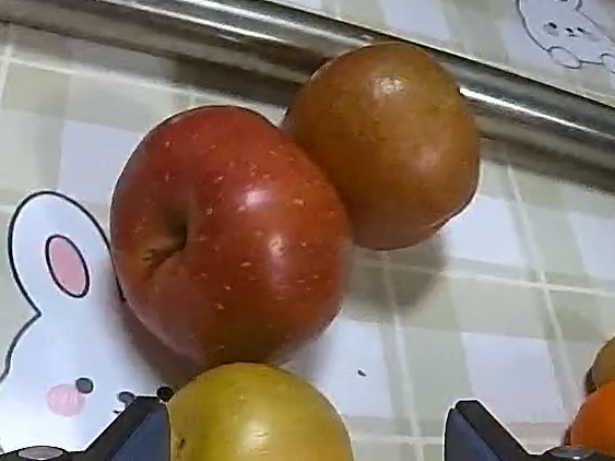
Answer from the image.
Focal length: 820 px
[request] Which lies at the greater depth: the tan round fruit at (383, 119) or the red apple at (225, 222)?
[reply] I'd go with the tan round fruit.
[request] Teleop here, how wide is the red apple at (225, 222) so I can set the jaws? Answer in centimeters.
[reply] I'd estimate 6.4 centimeters.
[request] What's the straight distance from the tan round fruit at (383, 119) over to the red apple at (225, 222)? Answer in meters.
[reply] 0.062 meters or so.
